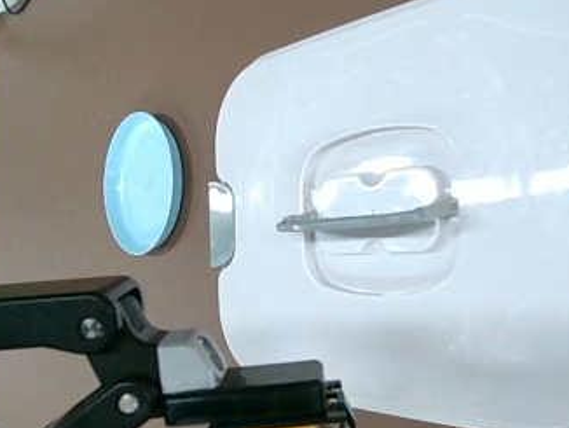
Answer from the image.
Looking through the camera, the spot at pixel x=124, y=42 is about 97.7 centimeters away.
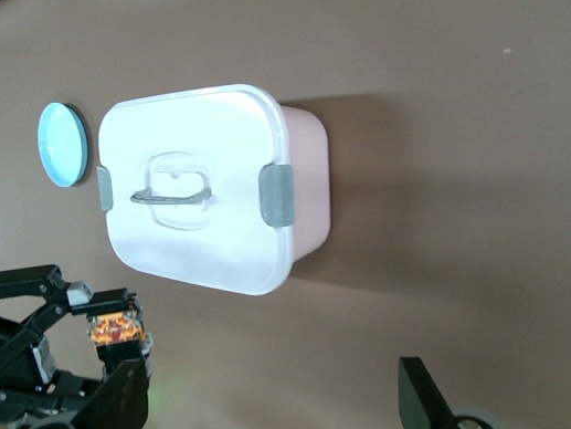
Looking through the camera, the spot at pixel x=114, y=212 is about 62.4 centimeters away.
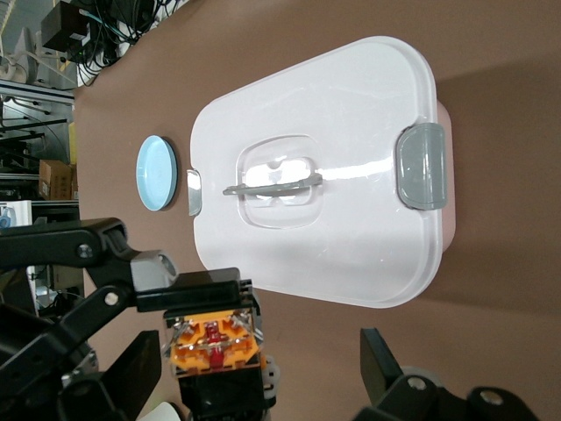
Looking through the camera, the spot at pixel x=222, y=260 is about 42.8 centimeters away.
